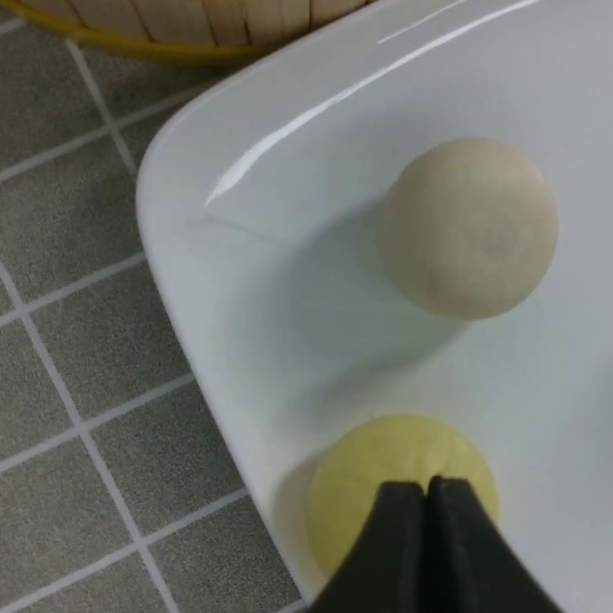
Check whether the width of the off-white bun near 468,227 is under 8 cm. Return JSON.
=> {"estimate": true}
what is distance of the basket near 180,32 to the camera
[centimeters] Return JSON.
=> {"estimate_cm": 22.2}
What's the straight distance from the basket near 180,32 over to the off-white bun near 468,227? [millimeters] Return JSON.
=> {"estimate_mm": 96}
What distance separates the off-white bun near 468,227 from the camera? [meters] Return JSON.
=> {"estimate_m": 0.217}
